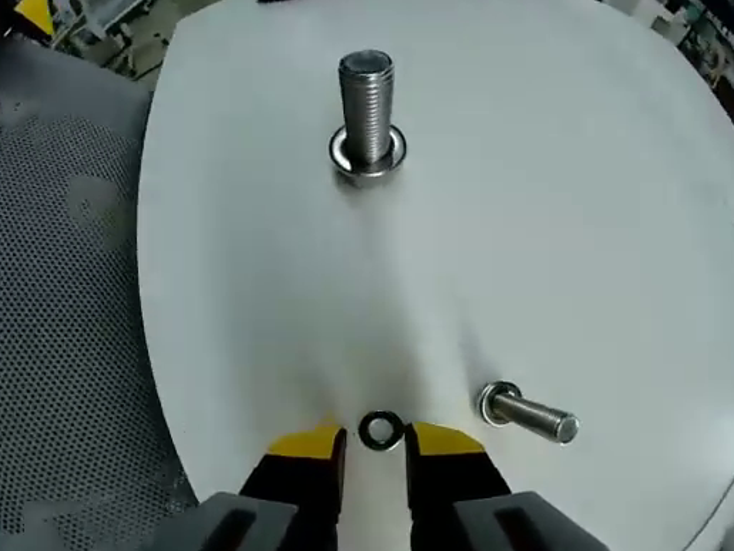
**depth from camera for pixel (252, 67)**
17.7 cm.

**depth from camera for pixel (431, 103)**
16.0 cm.

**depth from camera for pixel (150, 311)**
13.4 cm.

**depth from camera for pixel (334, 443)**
8.3 cm.

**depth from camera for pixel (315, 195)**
14.6 cm.

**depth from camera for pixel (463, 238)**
13.9 cm.

